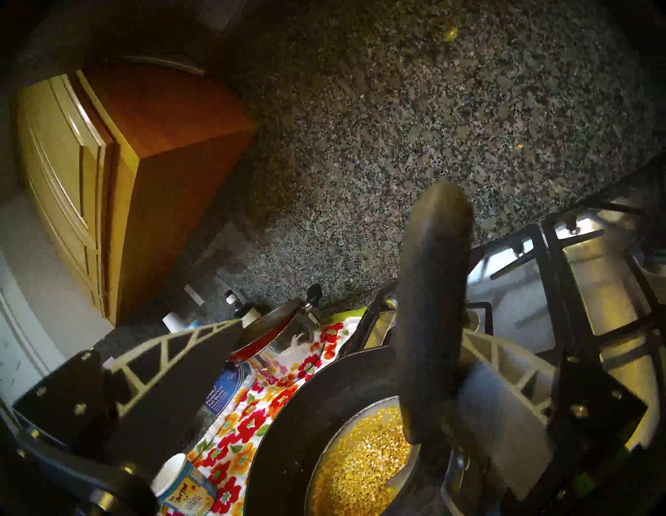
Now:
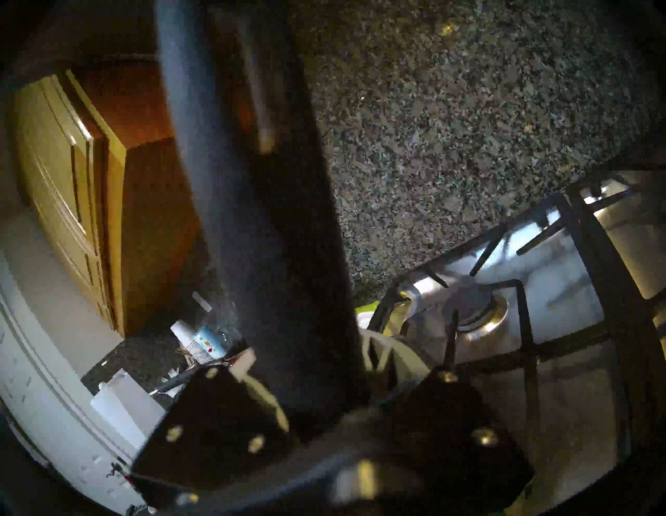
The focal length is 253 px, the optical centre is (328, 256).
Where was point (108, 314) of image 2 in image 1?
[101, 302]
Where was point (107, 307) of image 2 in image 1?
[101, 296]
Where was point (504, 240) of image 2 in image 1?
[482, 262]
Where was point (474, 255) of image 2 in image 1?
hidden
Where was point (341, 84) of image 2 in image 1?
[344, 105]
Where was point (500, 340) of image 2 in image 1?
hidden
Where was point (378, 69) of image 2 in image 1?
[380, 95]
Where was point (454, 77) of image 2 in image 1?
[449, 110]
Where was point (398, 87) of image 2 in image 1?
[397, 114]
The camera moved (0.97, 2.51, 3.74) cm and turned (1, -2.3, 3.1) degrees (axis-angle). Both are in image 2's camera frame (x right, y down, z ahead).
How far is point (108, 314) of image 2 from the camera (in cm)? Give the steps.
In image 1: (101, 302)
Lens distortion: too large to triangulate
Estimated depth ≈ 92.9 cm
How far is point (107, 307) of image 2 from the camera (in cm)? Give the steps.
In image 1: (101, 296)
Lens distortion: too large to triangulate
Estimated depth ≈ 84.8 cm
